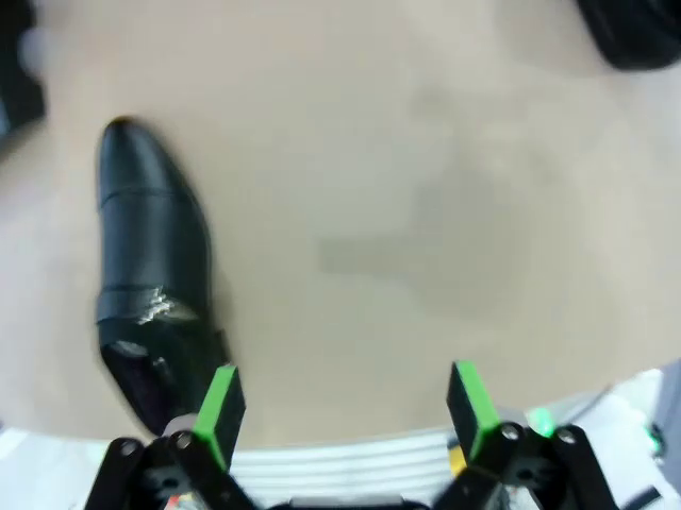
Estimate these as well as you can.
Question: Depth estimate for the spot at (487,39), please.
A) 9 in
B) 6 in
C) 4 in
Answer: A

Question: Looking at this photo, what's the depth of the spot at (472,289)?
A) 12 in
B) 30 in
C) 49 in
D) 19 in
Answer: A

Question: I want to know how far the spot at (344,312) is from the camera.
A) 12 in
B) 24 in
Answer: A

Question: Which is more close to camera, the spot at (37,392) or the spot at (80,57)?
A) the spot at (80,57)
B) the spot at (37,392)
Answer: A

Question: is the camera less than 5.7 in away from the spot at (595,215)
A) Yes
B) No
Answer: B

Question: At what distance from the camera does the spot at (310,134) appear?
A) 11 in
B) 24 in
Answer: A

